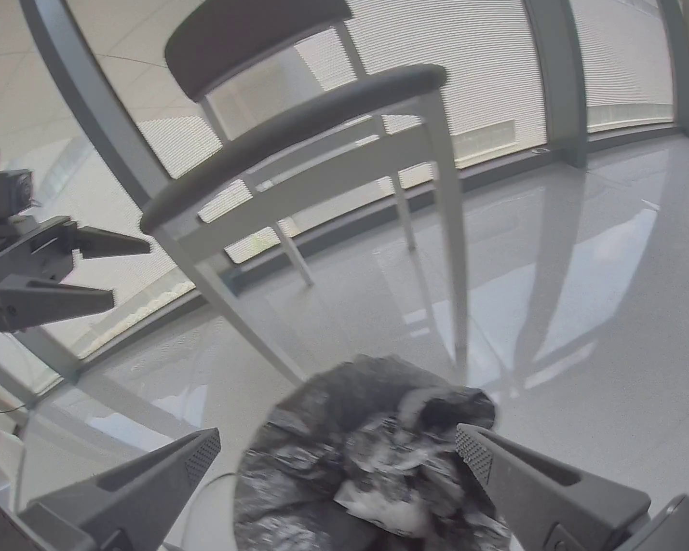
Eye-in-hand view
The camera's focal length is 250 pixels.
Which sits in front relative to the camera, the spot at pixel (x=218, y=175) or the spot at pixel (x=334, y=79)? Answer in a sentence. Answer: The nearer to the camera, of the spot at pixel (x=218, y=175) and the spot at pixel (x=334, y=79), is the spot at pixel (x=218, y=175).
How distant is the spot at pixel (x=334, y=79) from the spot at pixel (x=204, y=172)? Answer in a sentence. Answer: Measured in 3D, the distance from the spot at pixel (x=204, y=172) to the spot at pixel (x=334, y=79) is 68.7 cm.
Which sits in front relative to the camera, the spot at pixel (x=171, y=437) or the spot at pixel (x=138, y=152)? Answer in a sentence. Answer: Between the spot at pixel (x=171, y=437) and the spot at pixel (x=138, y=152), the lens is nearest to the spot at pixel (x=171, y=437).
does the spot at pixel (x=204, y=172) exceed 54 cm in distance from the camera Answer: No
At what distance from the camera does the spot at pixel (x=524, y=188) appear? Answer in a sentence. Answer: Relative to the camera, the spot at pixel (x=524, y=188) sits at a depth of 75.2 cm.
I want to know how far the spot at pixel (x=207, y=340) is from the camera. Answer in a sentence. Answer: The spot at pixel (x=207, y=340) has a depth from the camera of 78.4 cm.
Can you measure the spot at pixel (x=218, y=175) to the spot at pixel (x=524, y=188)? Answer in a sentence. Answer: The distance separating the spot at pixel (x=218, y=175) and the spot at pixel (x=524, y=188) is roughly 94.4 cm.
